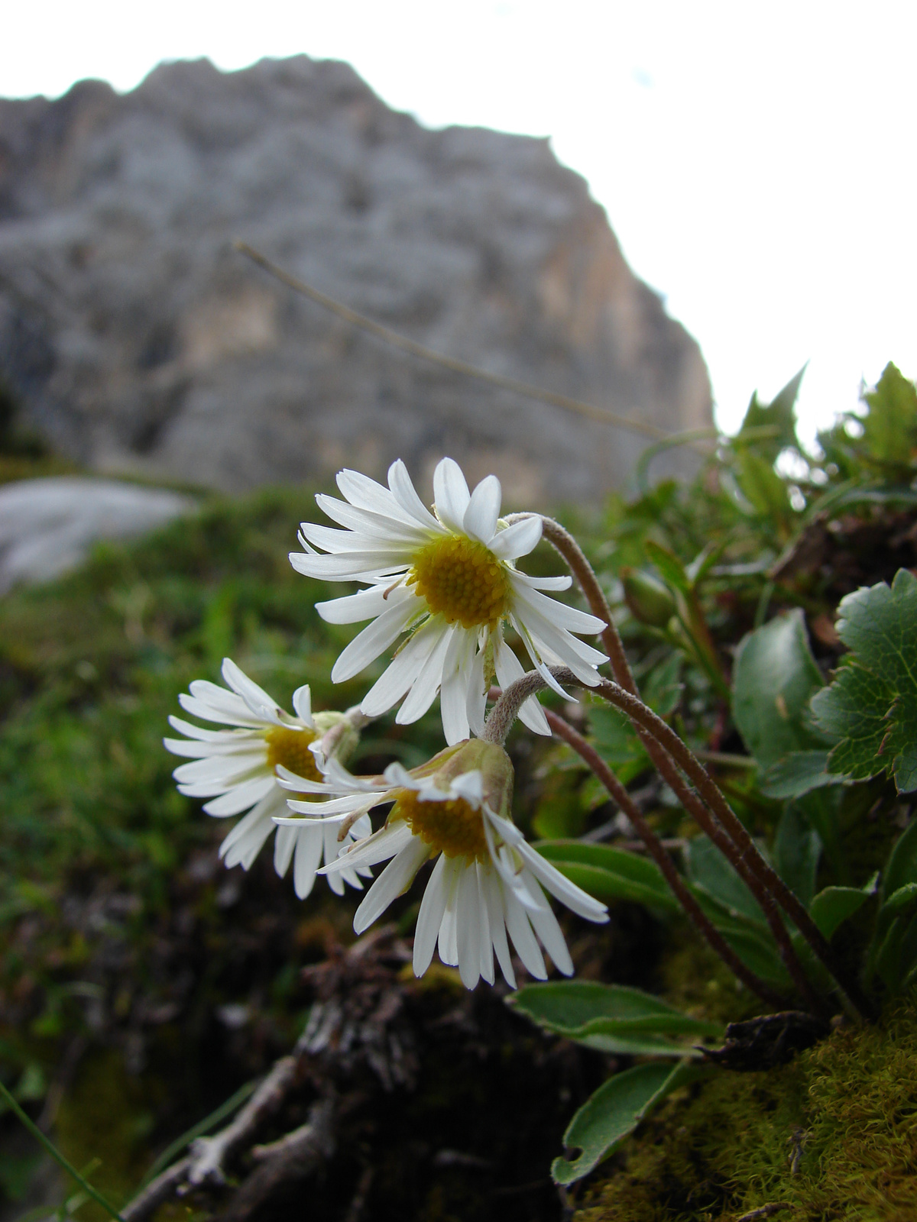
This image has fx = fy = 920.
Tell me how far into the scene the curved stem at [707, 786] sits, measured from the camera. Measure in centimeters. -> Somewhere near 8.2 centimeters.
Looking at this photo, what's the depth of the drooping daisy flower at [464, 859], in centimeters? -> Close to 8.1 centimeters.
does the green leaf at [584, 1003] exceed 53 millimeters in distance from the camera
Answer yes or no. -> yes
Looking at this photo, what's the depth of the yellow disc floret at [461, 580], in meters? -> About 0.085 meters from the camera.
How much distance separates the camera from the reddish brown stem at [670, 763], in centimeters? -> That's 8.8 centimeters.
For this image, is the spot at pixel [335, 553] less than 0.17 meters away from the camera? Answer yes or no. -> yes
